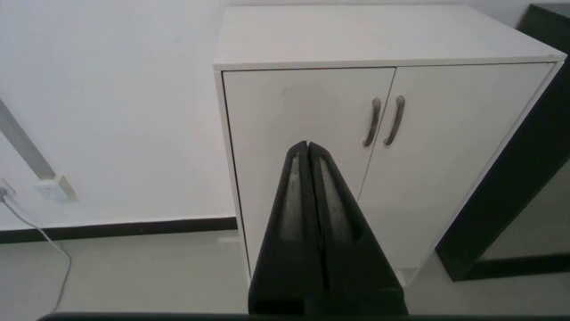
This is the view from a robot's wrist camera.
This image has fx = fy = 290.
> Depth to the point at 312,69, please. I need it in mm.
347
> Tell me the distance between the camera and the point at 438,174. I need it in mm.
511
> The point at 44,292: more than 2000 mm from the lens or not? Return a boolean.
False
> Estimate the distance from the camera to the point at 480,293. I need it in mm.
840
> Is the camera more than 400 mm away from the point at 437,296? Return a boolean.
True
